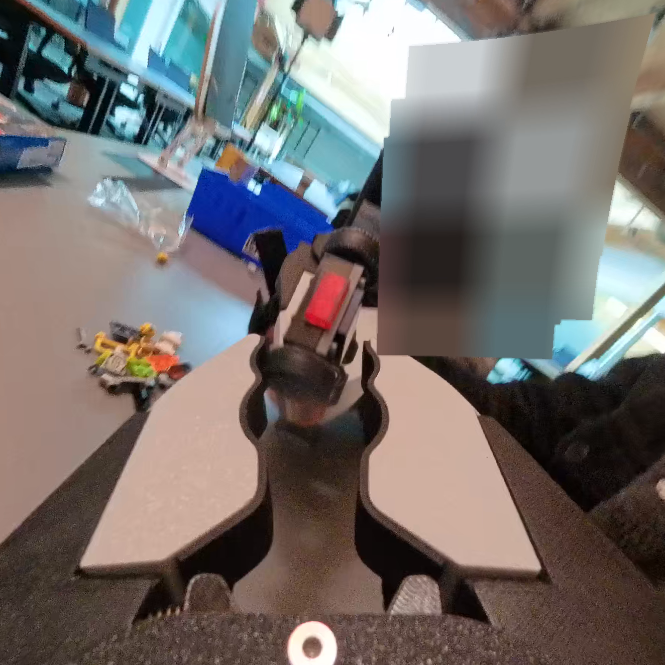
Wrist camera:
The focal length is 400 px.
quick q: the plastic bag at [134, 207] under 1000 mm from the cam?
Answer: yes
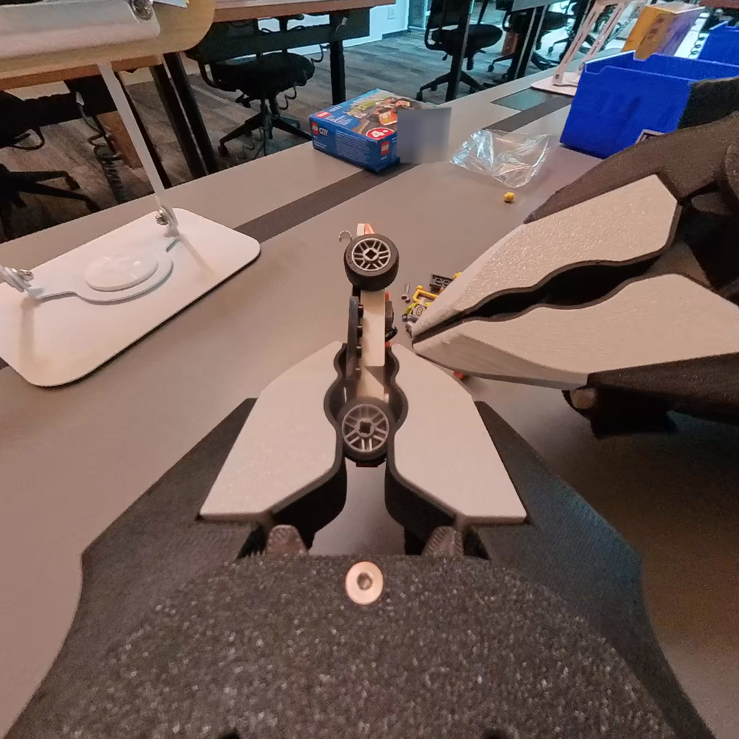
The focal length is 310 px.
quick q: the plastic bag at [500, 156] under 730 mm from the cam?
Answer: yes
